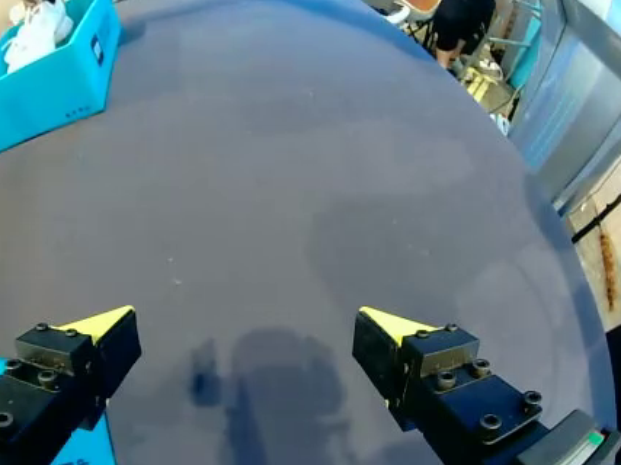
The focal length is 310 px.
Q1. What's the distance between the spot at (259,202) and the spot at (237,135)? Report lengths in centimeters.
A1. 11.1 cm

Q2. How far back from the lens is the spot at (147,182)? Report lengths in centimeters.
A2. 33.6 cm

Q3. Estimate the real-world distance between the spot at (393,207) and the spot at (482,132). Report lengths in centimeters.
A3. 24.5 cm

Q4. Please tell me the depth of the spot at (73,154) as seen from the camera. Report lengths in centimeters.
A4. 34.5 cm

